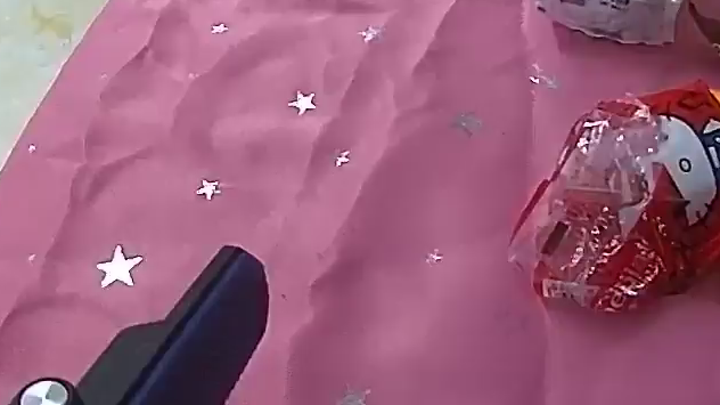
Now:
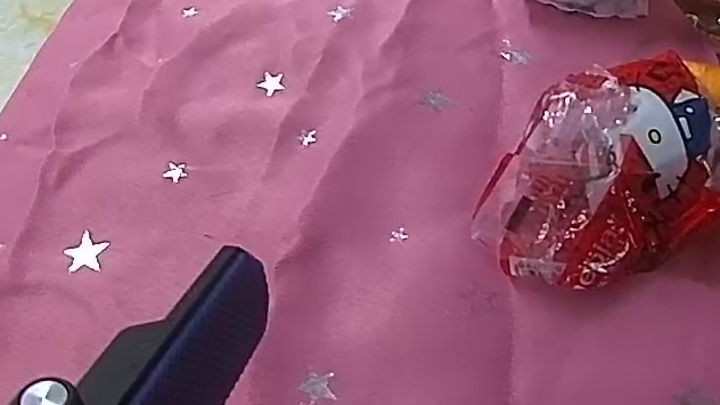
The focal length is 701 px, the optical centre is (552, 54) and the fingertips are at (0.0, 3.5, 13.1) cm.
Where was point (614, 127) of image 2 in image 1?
[646, 155]
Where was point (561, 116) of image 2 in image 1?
[594, 144]
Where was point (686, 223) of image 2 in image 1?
[713, 248]
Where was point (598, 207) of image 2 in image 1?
[630, 232]
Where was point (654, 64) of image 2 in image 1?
[684, 93]
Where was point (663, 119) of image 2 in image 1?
[693, 148]
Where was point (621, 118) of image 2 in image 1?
[653, 146]
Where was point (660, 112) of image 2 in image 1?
[690, 141]
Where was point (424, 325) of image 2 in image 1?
[459, 345]
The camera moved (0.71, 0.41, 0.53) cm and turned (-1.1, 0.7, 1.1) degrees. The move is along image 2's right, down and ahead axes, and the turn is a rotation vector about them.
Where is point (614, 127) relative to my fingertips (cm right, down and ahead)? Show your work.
Same point in image 1: (646, 155)
Lens distortion: small
Corrected for the turn = (646, 155) rotated by (1.1, -0.7, -1.1) degrees = (639, 139)
Parallax in x = 639 - 614 = 25 px
Pixels from centre = 639 - 552 = 87 px
Depth = (focal length * move right - pixels from centre * move ahead) / parallax = (701 * 0.71 - 87 * 0.53) / 25 = (497.71 - 46.11) / 25 = 451.6 / 25 = 18.1 cm
Right of the camera = (x - centre x) * depth / focal length = (614 - 552) * 18.1 / 701 = 1.6 cm
Down from the camera = (y - centre y) * depth / focal length = (127 - 54) * 18.1 / 701 = 1.9 cm
Offset = (right, down, depth) - fingertips = (1.6, 1.9, 18.1) - (0.0, 3.5, 13.1) = (1.6, -1.6, 5.0) cm
Between the fingers? no
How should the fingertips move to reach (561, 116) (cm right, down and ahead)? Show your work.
Same point in image 1: (594, 144)
Lens distortion: small
Corrected for the turn = (594, 144) rotated by (1.1, -0.7, -1.1) degrees = (587, 130)
Parallax in x = 587 - 561 = 26 px
Pixels from centre = 587 - 552 = 35 px
Depth = (focal length * move right - pixels from centre * move ahead) / parallax = (701 * 0.71 - 35 * 0.53) / 26 = (497.71 - 18.55) / 26 = 479.16 / 26 = 18.4 cm
Right of the camera = (x - centre x) * depth / focal length = (561 - 552) * 18.4 / 701 = 0.2 cm
Down from the camera = (y - centre y) * depth / focal length = (116 - 54) * 18.4 / 701 = 1.6 cm
Offset = (right, down, depth) - fingertips = (0.2, 1.6, 18.4) - (0.0, 3.5, 13.1) = (0.2, -1.9, 5.3) cm
Between the fingers? no
